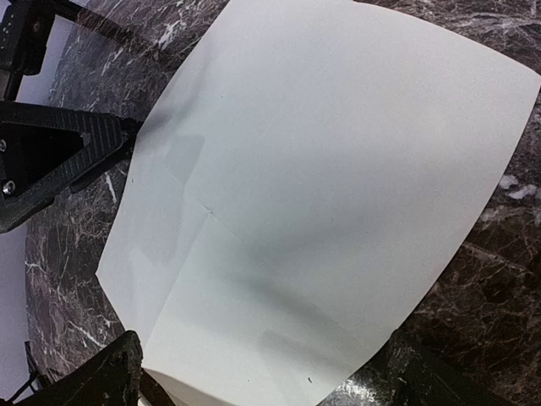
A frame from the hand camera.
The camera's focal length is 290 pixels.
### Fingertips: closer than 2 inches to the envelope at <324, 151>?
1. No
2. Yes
1

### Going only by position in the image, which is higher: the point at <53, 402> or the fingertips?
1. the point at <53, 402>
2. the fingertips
2

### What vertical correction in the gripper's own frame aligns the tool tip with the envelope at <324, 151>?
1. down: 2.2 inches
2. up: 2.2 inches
2

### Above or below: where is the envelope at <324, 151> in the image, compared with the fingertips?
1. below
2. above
2

